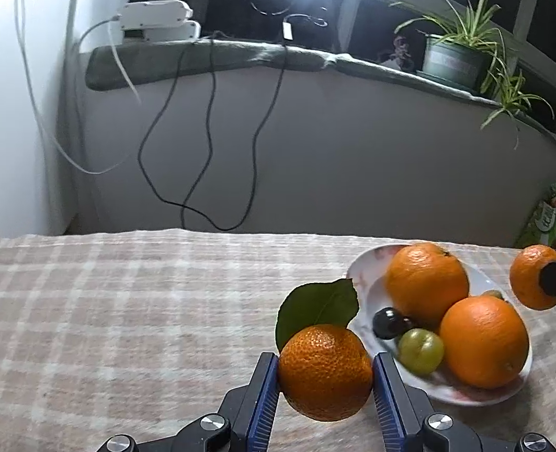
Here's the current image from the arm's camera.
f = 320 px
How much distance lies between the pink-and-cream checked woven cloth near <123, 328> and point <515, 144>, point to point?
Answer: Estimated: 86.2 centimetres.
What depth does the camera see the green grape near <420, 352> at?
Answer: Looks like 18.7 centimetres.
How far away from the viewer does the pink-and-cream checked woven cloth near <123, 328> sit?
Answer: 22.0 centimetres.
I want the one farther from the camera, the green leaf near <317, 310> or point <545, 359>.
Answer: It would be point <545, 359>.
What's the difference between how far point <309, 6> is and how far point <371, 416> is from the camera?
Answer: Something like 38.3 centimetres.
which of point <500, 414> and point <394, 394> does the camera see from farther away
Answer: Probably point <500, 414>.
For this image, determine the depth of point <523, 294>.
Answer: 13.7 centimetres.
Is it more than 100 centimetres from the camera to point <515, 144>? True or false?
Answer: False.
